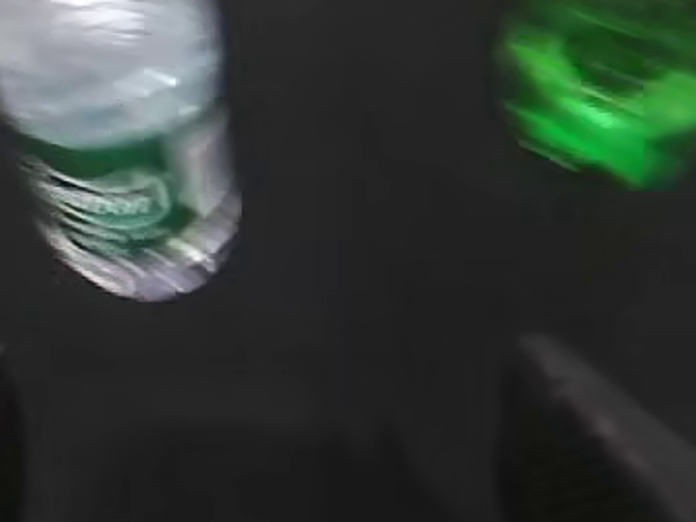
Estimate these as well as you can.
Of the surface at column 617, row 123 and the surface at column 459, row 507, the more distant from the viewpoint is the surface at column 617, row 123.
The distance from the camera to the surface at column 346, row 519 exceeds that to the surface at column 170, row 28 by 4 centimetres.
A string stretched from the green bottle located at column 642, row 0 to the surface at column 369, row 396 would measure 13 centimetres.
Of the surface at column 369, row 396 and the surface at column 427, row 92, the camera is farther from the surface at column 427, row 92.
